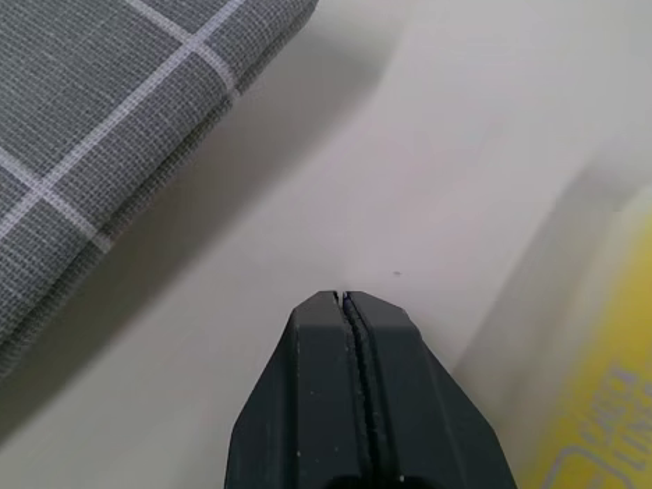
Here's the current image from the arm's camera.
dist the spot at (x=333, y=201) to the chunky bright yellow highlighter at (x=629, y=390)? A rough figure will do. 63 mm
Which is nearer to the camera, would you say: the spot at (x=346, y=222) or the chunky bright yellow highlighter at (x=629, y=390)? the chunky bright yellow highlighter at (x=629, y=390)
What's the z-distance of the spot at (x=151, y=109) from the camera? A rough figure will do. 93 mm
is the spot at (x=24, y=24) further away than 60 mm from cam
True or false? true
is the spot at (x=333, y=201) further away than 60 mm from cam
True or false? true
